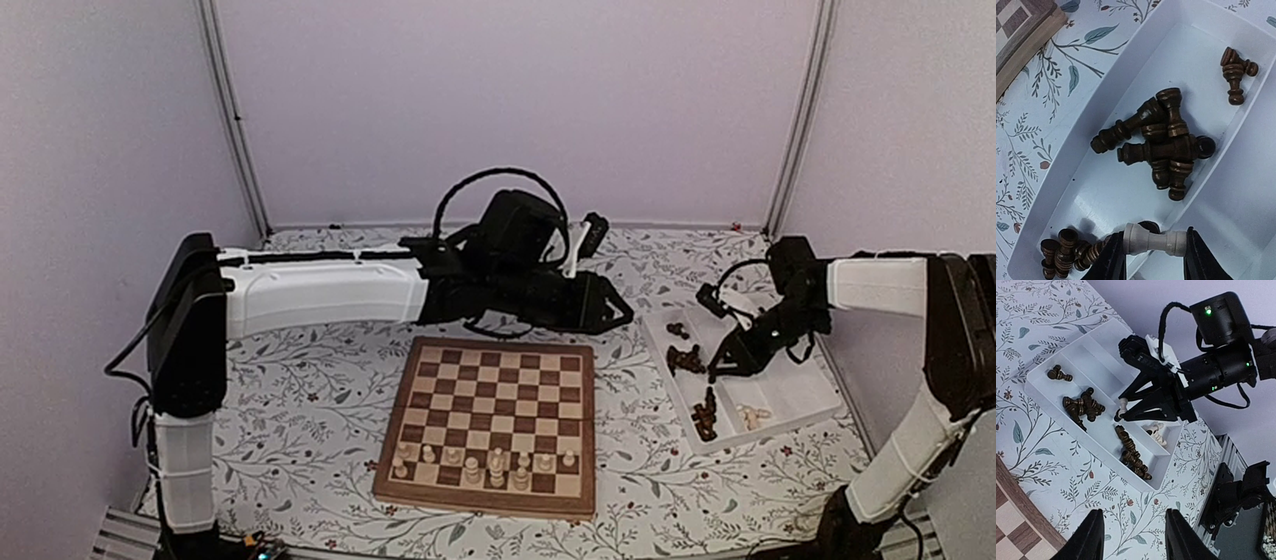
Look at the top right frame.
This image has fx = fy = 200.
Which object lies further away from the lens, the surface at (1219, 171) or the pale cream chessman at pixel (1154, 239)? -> The surface at (1219, 171) is further.
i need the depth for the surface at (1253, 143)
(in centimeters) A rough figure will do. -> That's 12 cm.
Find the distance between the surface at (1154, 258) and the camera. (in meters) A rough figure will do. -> Looks like 0.13 m.
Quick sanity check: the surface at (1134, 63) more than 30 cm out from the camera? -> no
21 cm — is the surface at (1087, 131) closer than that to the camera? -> yes
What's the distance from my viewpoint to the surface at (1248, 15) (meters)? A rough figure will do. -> The camera is 0.13 m from the surface at (1248, 15).
